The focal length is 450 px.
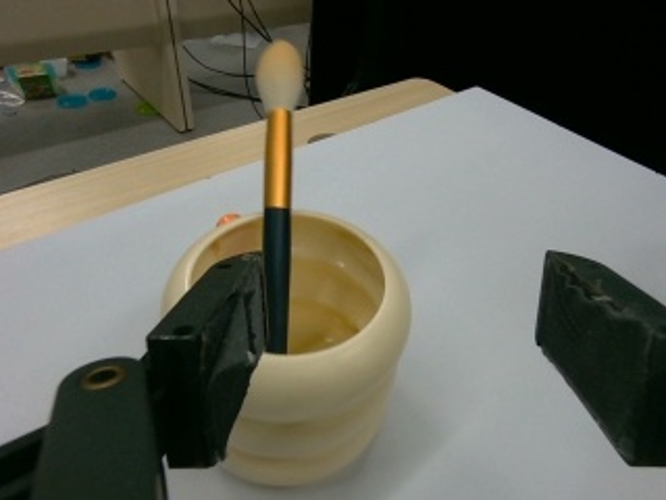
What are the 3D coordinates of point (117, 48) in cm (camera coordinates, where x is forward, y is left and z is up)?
(143.9, 65.9, 61.9)

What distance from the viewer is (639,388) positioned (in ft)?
0.212

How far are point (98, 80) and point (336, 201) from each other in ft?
6.522

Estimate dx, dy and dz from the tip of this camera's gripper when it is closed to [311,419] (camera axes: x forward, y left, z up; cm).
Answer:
(6.1, 2.7, -5.7)

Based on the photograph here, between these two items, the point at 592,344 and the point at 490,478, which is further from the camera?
the point at 490,478

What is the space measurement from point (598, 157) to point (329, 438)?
17.74 inches

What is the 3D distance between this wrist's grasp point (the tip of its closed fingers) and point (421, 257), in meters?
0.238

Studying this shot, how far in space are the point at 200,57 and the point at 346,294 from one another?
2.233 metres

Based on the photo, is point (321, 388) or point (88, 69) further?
point (88, 69)

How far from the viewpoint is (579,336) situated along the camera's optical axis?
0.265ft

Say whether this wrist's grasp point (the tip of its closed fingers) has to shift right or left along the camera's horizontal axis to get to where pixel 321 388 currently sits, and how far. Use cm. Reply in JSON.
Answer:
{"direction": "left", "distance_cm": 2.2}

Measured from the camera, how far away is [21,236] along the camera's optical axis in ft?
1.200

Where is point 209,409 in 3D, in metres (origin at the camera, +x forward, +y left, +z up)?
(0.072, 0.019, -0.025)

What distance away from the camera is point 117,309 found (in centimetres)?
29.4

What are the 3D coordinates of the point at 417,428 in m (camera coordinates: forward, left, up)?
(0.245, -0.047, -0.098)

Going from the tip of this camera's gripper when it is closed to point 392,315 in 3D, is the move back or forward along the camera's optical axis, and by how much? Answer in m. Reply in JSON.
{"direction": "forward", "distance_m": 0.067}

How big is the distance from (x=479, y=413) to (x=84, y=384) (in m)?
0.234

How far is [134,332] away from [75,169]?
1.473 metres

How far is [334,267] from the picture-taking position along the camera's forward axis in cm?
23.3

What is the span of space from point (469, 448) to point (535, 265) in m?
0.169

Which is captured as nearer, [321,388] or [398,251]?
[321,388]

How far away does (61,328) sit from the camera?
0.924ft

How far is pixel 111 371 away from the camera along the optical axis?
70mm

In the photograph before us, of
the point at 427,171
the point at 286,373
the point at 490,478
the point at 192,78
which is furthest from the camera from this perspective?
the point at 192,78

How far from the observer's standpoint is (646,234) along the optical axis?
383mm

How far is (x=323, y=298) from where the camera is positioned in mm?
243

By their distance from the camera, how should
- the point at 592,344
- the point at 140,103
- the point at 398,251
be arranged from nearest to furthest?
the point at 592,344 < the point at 398,251 < the point at 140,103
